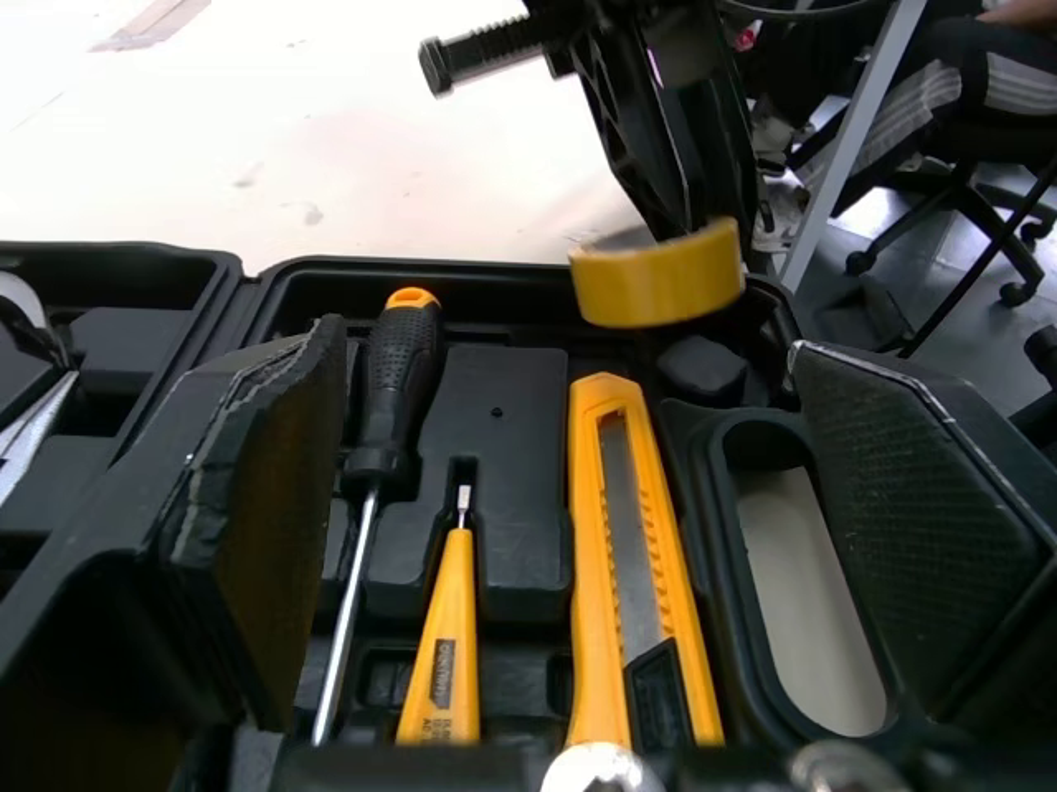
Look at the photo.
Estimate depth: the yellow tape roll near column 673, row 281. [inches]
7

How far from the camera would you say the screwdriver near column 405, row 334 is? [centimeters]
21

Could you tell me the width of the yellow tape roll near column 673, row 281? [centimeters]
2

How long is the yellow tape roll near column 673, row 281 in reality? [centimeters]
5

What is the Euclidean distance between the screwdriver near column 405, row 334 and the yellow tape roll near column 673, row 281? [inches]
3

